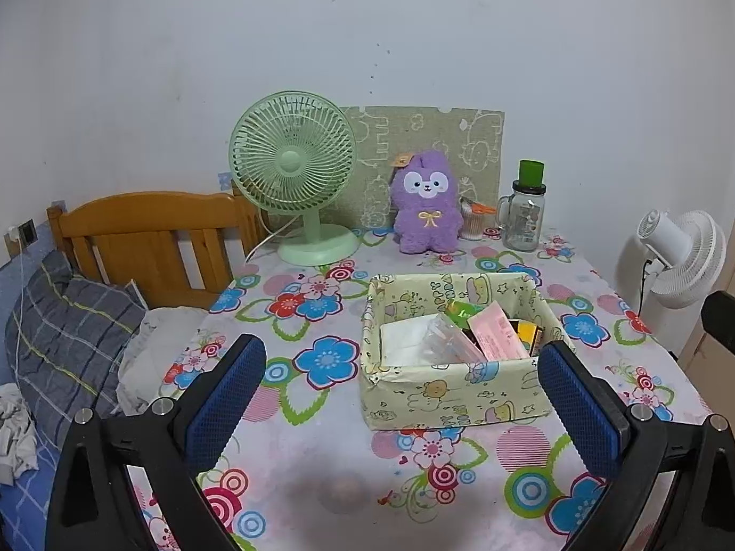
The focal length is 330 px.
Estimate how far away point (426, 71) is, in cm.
64.1
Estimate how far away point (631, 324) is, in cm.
42.1
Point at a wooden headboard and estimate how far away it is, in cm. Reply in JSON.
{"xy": [131, 230], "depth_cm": 71.7}
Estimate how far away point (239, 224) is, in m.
0.721
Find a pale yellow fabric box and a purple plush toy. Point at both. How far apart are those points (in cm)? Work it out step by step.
Pale yellow fabric box: at (437, 396), depth ≈ 26.0 cm
Purple plush toy: at (424, 197), depth ≈ 64.4 cm
Gap in the image plane ≈ 22.4 cm
Depth gap = 64.4 − 26.0 = 38.4 cm
Distance = √(gap in the image plane² + depth gap²) = √(22.4² + 38.4²) = 44.5 cm
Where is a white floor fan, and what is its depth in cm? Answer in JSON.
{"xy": [682, 238], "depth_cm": 62.4}
